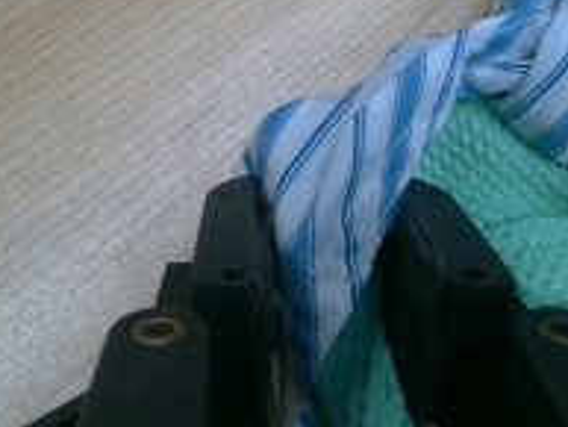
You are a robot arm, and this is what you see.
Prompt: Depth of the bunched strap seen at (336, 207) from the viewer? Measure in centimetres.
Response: Maybe 7.7 centimetres.

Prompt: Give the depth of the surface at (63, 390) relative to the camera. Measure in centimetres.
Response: I'd estimate 10.4 centimetres.

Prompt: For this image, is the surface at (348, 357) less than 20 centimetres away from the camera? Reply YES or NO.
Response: YES

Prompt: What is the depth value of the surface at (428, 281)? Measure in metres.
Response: 0.073 metres from the camera.

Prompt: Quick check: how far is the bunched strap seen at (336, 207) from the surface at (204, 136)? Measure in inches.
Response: Around 1.8 inches, point to point.

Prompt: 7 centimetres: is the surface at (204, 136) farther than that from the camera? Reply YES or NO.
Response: YES

